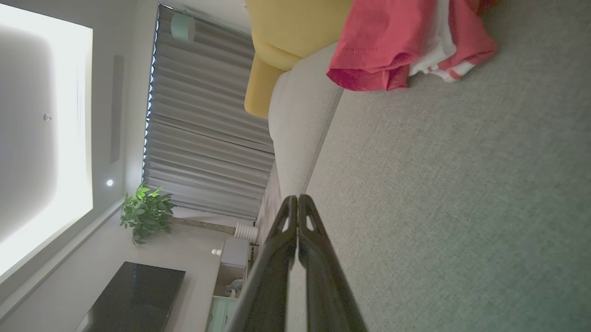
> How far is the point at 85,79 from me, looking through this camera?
2.28 metres
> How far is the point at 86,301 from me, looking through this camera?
2.15 metres
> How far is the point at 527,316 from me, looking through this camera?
0.09 metres
